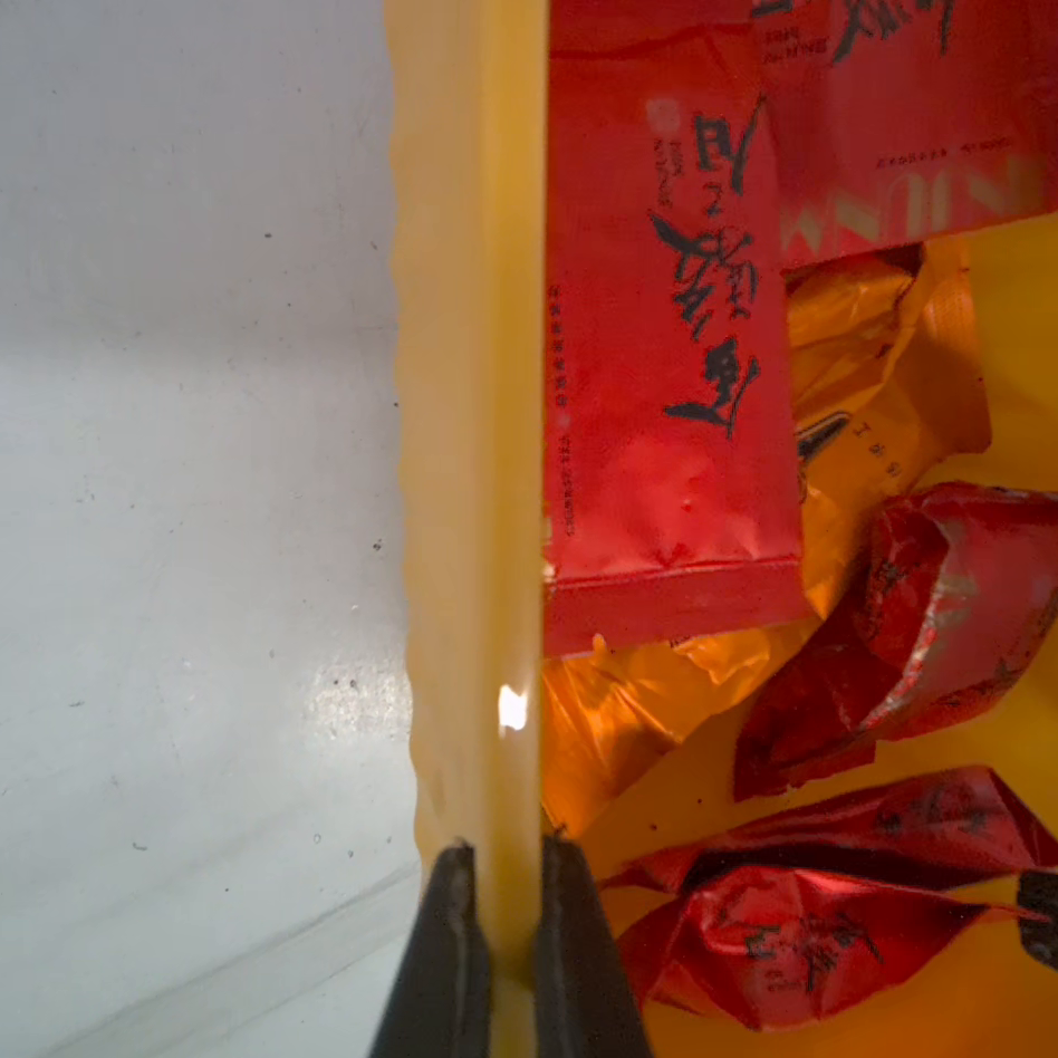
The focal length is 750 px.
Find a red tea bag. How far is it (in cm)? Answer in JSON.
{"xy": [773, 945], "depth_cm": 16.0}
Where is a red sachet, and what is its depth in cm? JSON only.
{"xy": [930, 638], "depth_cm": 15.7}
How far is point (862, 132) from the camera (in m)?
0.15
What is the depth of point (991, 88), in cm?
15.6
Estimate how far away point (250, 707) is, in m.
0.20
